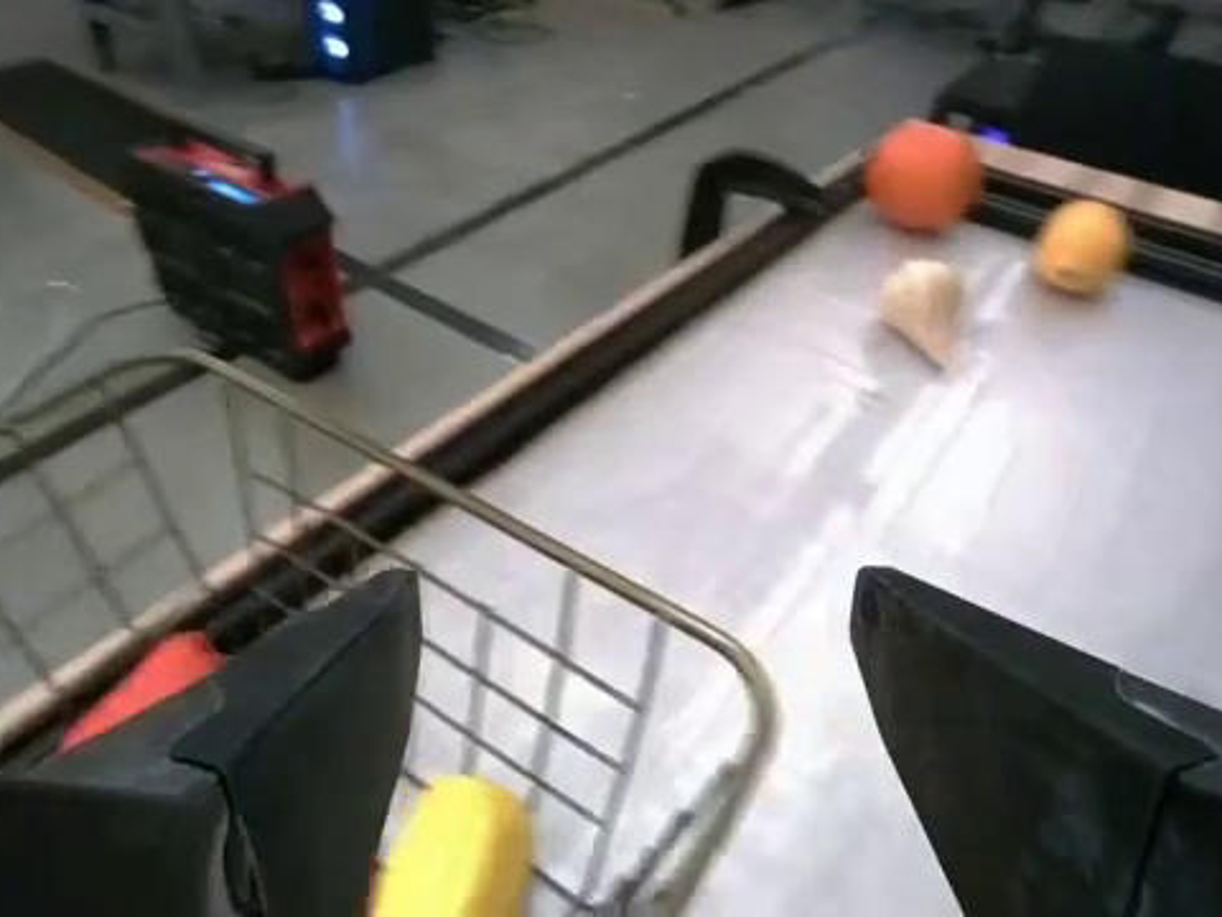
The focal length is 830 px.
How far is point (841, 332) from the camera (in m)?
0.508
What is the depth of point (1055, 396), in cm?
46.6
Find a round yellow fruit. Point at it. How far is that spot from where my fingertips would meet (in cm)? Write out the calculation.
Where the fingertips would meet: pixel (637, 610), depth ≈ 11.0 cm
Round yellow fruit: pixel (1080, 250), depth ≈ 52.7 cm
Ahead = object depth - fingertip depth = 52.7 - 11.0 = 41.7 cm
Right of the fingertips ≈ 32.5 cm
Down from the fingertips ≈ -15.8 cm
Total distance = √(ahead² + right² + down²) = √(41.7² + 32.5² + (-15.8)²) = 55.2 cm
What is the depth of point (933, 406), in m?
0.457
